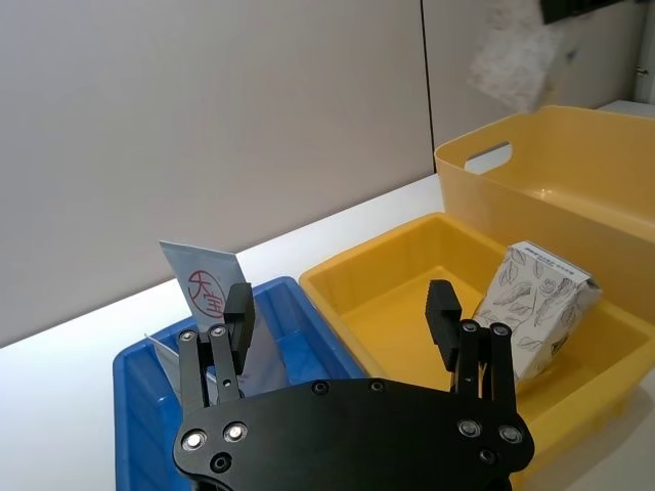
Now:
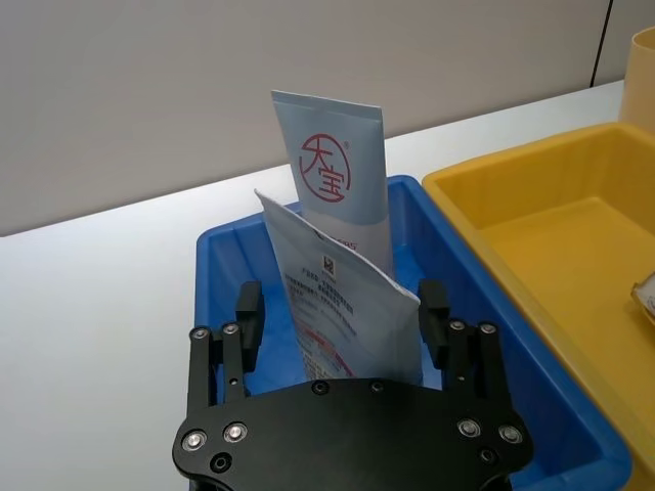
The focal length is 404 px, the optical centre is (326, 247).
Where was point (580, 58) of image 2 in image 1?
[421, 154]
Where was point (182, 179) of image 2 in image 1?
[97, 299]
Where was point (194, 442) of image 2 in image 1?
on the gripper
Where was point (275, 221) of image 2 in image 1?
[162, 352]
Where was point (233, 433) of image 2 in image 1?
on the gripper
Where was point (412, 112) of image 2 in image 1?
[298, 211]
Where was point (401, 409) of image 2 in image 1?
on the gripper
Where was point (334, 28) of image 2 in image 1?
[218, 158]
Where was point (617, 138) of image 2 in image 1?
[439, 224]
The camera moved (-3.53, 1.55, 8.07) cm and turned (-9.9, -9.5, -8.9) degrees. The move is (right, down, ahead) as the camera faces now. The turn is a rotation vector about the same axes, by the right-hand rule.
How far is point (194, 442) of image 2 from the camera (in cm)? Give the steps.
In image 1: it moves with the camera, so can't triangulate
Estimated depth ≈ 10.6 cm
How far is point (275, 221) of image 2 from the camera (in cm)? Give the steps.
In image 1: (162, 352)
Lens distortion: small
Without the rotation = (162, 352) rotated by (9.9, 9.5, 8.9) degrees = (231, 257)
Parallax in x = 231 - 275 = -44 px
Pixels from centre = 231 - 326 = -95 px
Depth = (focal length × move right - pixels from centre × move ahead) / parallax = (404 × (-3.53) - (-95) × 8.07) / (-44) = (-1426.12 - (-766.65)) / (-44) = -659.47 / (-44) = 15.0 cm
